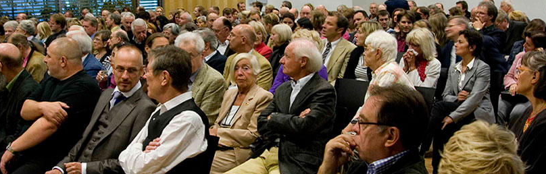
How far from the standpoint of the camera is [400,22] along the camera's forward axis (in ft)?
21.7

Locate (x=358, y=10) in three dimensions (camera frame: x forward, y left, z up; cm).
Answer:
(930, -139, 125)

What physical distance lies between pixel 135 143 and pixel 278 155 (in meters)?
0.88

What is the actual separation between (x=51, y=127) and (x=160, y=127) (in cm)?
100

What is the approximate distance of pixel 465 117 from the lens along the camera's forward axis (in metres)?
4.33

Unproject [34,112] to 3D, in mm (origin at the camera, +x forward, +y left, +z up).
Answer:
(3468, 1476, -157)

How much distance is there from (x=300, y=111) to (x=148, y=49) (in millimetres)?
2556

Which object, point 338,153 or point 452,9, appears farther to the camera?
point 452,9

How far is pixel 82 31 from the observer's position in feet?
20.5

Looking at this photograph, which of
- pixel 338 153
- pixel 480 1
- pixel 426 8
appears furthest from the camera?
pixel 480 1

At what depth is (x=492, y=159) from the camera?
1797 millimetres

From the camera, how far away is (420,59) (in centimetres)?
470

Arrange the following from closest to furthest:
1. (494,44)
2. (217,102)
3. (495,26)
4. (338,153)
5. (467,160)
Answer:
(467,160) → (338,153) → (217,102) → (494,44) → (495,26)

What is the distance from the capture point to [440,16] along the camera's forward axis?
602 cm

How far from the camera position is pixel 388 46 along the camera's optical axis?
153 inches

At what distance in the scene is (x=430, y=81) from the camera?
458cm

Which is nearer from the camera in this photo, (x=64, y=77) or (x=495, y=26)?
(x=64, y=77)

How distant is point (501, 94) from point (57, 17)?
622cm

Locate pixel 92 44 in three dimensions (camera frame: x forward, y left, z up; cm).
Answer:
(663, 212, 50)

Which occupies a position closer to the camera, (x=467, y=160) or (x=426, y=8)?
(x=467, y=160)

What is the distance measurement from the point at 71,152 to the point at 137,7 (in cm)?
1206

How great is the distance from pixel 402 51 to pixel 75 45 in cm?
379

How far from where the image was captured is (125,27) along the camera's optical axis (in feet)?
31.3
